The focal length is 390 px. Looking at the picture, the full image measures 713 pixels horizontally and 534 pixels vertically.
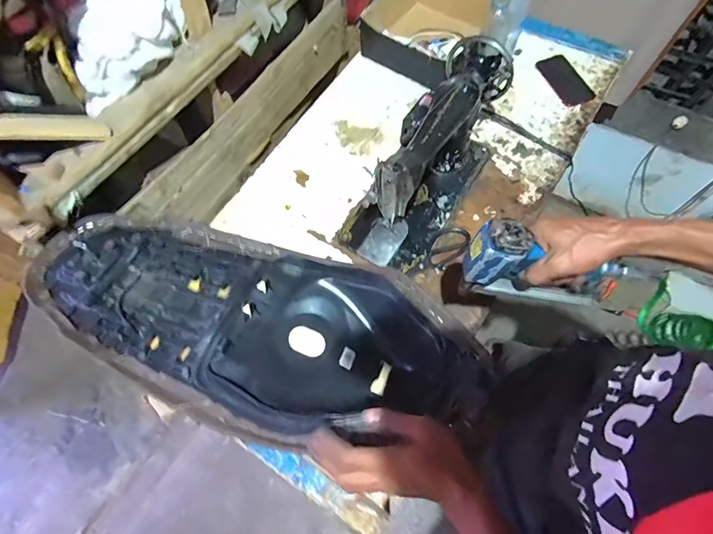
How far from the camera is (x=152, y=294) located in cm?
69.4

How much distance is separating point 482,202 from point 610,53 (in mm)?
527

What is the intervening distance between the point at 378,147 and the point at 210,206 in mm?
467

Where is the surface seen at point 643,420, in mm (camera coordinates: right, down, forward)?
(219, 118, 296)

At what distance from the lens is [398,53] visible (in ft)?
2.984

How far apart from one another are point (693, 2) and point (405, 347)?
1.727m

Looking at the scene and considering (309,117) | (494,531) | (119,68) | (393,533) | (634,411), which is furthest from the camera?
(393,533)

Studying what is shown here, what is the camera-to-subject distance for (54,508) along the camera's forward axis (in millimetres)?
1323

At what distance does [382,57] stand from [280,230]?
1.652ft

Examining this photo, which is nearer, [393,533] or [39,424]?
[393,533]

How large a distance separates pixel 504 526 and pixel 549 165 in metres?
0.718

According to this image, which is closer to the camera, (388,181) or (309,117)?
(388,181)

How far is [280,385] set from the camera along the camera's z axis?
1.883ft

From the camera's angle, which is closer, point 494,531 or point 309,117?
point 494,531

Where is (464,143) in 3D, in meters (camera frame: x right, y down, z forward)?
(0.222, -0.254, 0.800)

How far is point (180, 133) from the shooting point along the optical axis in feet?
3.062

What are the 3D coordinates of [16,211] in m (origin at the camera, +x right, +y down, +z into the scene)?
(-0.566, -0.092, 0.639)

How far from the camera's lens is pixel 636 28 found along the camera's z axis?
1536mm

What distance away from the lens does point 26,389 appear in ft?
4.952

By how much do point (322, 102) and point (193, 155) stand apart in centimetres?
33.1

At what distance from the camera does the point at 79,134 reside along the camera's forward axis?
0.689 metres

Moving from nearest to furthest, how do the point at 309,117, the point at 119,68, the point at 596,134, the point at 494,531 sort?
the point at 494,531, the point at 119,68, the point at 309,117, the point at 596,134

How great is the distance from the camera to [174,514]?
1.203 meters
